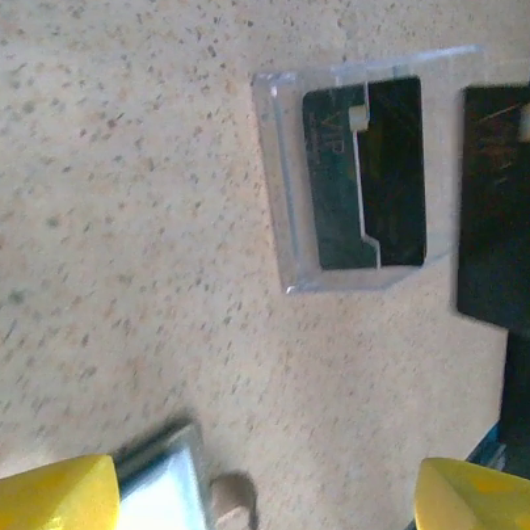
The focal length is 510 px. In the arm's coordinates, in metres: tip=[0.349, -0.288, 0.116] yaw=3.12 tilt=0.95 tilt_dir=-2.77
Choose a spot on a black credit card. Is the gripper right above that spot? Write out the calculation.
Black credit card: pixel (520, 217)
Where the gripper would land: (2, 371)
Error right in the picture ≈ 0.114 m
Error up in the picture ≈ 0.047 m
Picture right, in the arm's axes = (cos(yaw), sin(yaw)) = (cos(3.12), sin(3.12)) = (-1.000, 0.022)
Picture up, in the arm's axes = (-sin(yaw), cos(yaw)) = (-0.022, -1.000)
Move = error right · picture right + error up · picture up = 0.114 · (-1.000, 0.022) + 0.047 · (-0.022, -1.000) = (-0.115, -0.044) m
Goal = tip + move = (0.349, -0.288) + (-0.115, -0.044) = (0.234, -0.332) m
Distance to move = √((-0.115)² + (-0.044)²) = 0.123 m
Lined up (within 0.02 m)? 0.123 ≥ 0.02, so no
